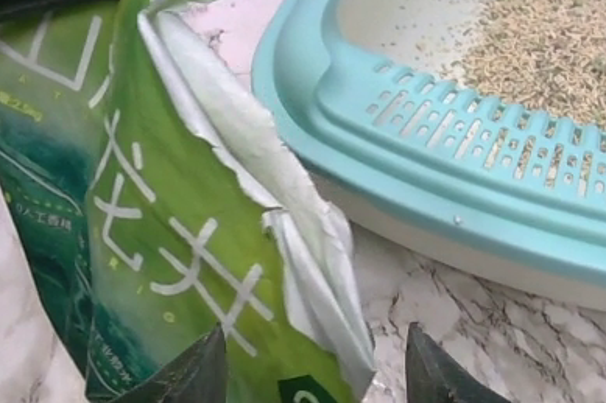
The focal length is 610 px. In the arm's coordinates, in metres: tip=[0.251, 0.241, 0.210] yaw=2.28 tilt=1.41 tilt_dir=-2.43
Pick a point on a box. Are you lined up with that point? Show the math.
Box: at (539, 189)
Going straight down, the gripper lands at: (315, 350)
Offset right in the image ≈ 0.097 m
Offset up in the image ≈ 0.114 m
Image right, in the arm's axes = (cos(yaw), sin(yaw)) = (cos(2.28), sin(2.28)) = (-0.651, 0.759)
Image up, in the arm's axes = (-sin(yaw), cos(yaw)) = (-0.759, -0.651)
Move = offset right * image right + offset up * image up = 0.097 * (-0.651, 0.759) + 0.114 * (-0.759, -0.651) = (-0.150, -0.001) m
Goal = tip + move = (0.251, 0.241) + (-0.150, -0.001) = (0.101, 0.240) m
Distance to move = sqrt((-0.150)^2 + (-0.001)^2) = 0.150 m
Lined up (within 0.02 m)? 0.150 >= 0.02, so no
